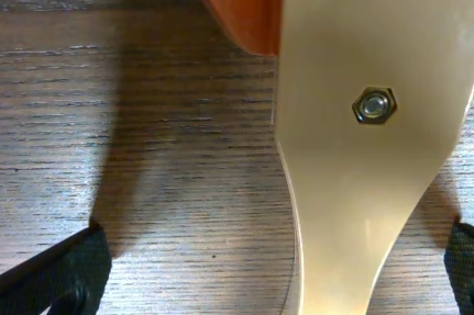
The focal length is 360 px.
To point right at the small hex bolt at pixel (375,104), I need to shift 17 mm right and 48 mm up.
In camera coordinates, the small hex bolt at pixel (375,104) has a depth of 60 mm.
